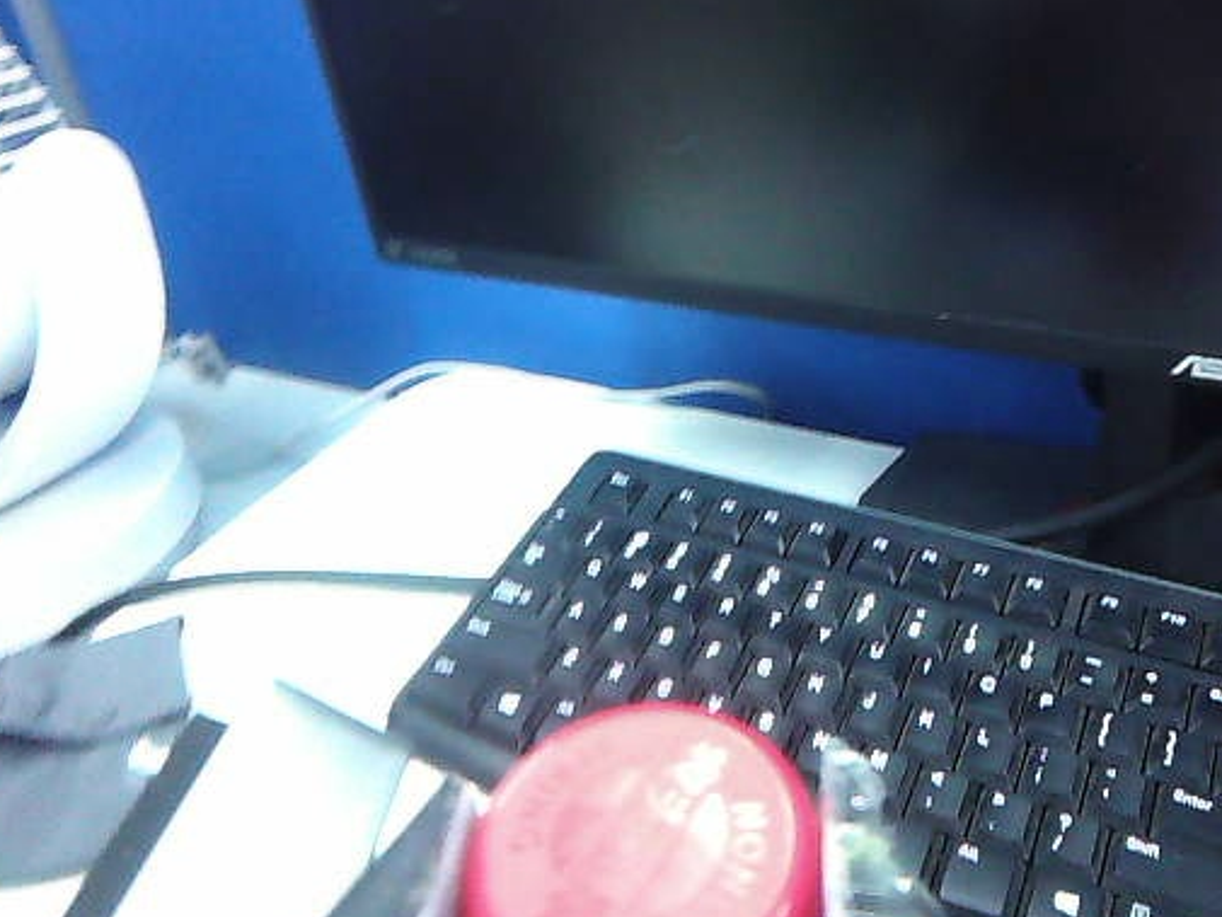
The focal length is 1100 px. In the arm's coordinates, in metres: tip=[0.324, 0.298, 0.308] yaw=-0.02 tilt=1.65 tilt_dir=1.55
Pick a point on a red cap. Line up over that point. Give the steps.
Red cap: pixel (654, 826)
Going straight down, the gripper lands at: (649, 792)
Offset right in the picture ≈ 0.002 m
Offset up in the picture ≈ -0.007 m
Picture right, in the arm's axes = (cos(yaw), sin(yaw)) = (cos(-0.02), sin(-0.02)) = (1.000, -0.020)
Picture up, in the arm's axes = (-sin(yaw), cos(yaw)) = (0.020, 1.000)
Move = offset right × picture right + offset up × picture up = 0.002 × (1.000, -0.020) + (-0.007) × (0.020, 1.000) = (0.002, -0.007) m
Target = tip + move = (0.324, 0.298) + (0.002, -0.007) = (0.326, 0.291) m
Distance to move = √(0.002² + (-0.007)²) = 0.007 m
Lined up to begin with (within 0.02 m)? 0.007 < 0.02, so yes
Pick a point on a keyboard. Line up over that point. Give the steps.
Keyboard: pixel (1128, 760)
Going straight down, the gripper lands at: (649, 792)
Offset right in the picture ≈ 0.100 m
Offset up in the picture ≈ 0.169 m
Picture right, in the arm's axes = (cos(yaw), sin(yaw)) = (cos(-0.02), sin(-0.02)) = (1.000, -0.020)
Picture up, in the arm's axes = (-sin(yaw), cos(yaw)) = (0.020, 1.000)
Move = offset right × picture right + offset up × picture up = 0.100 × (1.000, -0.020) + 0.169 × (0.020, 1.000) = (0.103, 0.167) m
Target = tip + move = (0.324, 0.298) + (0.103, 0.167) = (0.427, 0.465) m
Distance to move = √(0.103² + 0.167²) = 0.196 m
Lined up to begin with (within 0.02 m)? 0.196 ≥ 0.02, so no
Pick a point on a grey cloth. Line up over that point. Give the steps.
Grey cloth: pixel (56, 717)
Going straight down, the gripper lands at: (649, 792)
Offset right in the picture ≈ -0.248 m
Offset up in the picture ≈ 0.205 m
Picture right, in the arm's axes = (cos(yaw), sin(yaw)) = (cos(-0.02), sin(-0.02)) = (1.000, -0.020)
Picture up, in the arm's axes = (-sin(yaw), cos(yaw)) = (0.020, 1.000)
Move = offset right × picture right + offset up × picture up = -0.248 × (1.000, -0.020) + 0.205 × (0.020, 1.000) = (-0.244, 0.210) m
Target = tip + move = (0.324, 0.298) + (-0.244, 0.210) = (0.080, 0.508) m
Distance to move = √((-0.244)² + 0.210²) = 0.322 m
Lined up to begin with (within 0.02 m)? 0.322 ≥ 0.02, so no
